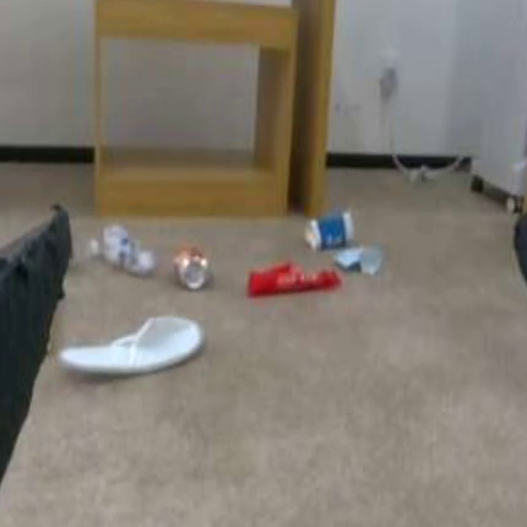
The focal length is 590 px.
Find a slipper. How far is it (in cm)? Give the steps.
Position in the image: (166, 341)
Endpoints: (80, 371), (200, 328)
Span in the image = sqrt((200 - 80)^2 + (371 - 328)^2) = 127 px
Actual span: about 22.8 cm
Distance from the camera = focal length * actual span / span in the image = 590 * 22.8 / 127 = 105.9 cm
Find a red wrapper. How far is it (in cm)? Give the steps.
Position in the image: (288, 277)
Endpoints: (249, 282), (336, 273)
Span in the image = sqrt((336 - 249)^2 + (282 - 273)^2) = 87 px
Actual span: about 20.9 cm
Distance from the camera = focal length * actual span / span in the image = 590 * 20.9 / 87 = 141.7 cm
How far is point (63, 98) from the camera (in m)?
2.166
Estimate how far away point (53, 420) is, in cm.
87.8
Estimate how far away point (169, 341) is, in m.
1.051
